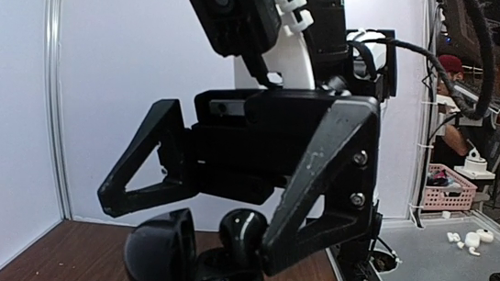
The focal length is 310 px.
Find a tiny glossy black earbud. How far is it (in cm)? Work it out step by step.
Pixel: (241, 230)
Edge pixels: (220, 231), (260, 242)
Span in the image = sqrt((260 - 220)**2 + (242 - 231)**2) = 41 px
Real span ~ 1.3 cm
Distance from the camera = focal length * real span / span in the image = 310 * 1.3 / 41 = 9.8 cm
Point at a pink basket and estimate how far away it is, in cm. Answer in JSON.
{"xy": [437, 199], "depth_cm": 78.8}
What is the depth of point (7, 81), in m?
0.60
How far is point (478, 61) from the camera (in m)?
0.64
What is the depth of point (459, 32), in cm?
53.7
